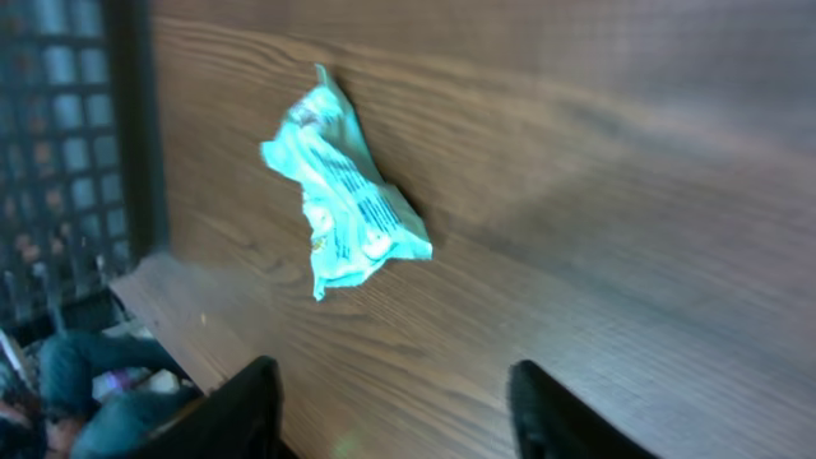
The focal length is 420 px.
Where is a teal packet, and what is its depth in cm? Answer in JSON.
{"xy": [364, 218], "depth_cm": 20.6}
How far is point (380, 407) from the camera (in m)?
0.294
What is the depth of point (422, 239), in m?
0.204
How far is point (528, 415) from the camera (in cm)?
8.3
